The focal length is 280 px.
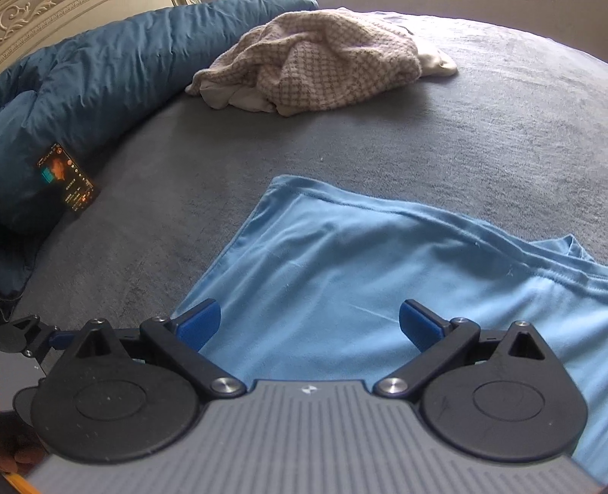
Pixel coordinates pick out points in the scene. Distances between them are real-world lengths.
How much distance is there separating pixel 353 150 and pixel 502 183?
171 mm

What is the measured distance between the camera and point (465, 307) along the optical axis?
0.180 metres

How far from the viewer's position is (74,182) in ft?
1.401

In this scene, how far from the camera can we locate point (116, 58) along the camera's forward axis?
46.3cm

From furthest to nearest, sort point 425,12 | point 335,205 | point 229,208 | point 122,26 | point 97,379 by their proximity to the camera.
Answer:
1. point 425,12
2. point 122,26
3. point 229,208
4. point 335,205
5. point 97,379

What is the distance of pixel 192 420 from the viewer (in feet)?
0.143

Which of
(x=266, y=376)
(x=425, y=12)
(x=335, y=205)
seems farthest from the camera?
(x=425, y=12)

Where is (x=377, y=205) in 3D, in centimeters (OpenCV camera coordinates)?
(6.3, -2.8, 24.9)

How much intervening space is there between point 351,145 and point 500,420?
12.37 inches

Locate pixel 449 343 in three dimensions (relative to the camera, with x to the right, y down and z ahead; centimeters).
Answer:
(4.3, 3.3, 7.5)

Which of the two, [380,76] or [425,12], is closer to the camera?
[380,76]

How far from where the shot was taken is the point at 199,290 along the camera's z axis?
0.809ft

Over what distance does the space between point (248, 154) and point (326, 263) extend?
210 mm

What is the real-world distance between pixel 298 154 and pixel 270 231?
0.395ft

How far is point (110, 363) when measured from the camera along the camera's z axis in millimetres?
55

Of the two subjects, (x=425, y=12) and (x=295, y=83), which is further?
(x=425, y=12)

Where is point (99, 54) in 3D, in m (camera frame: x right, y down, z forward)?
(-0.515, -0.451, 0.443)

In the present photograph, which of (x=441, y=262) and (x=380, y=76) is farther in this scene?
(x=380, y=76)

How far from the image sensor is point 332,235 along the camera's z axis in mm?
234

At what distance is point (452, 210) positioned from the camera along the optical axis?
0.763ft

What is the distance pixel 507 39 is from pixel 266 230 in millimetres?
808

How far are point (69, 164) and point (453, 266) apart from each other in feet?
2.166

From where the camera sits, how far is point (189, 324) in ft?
0.331
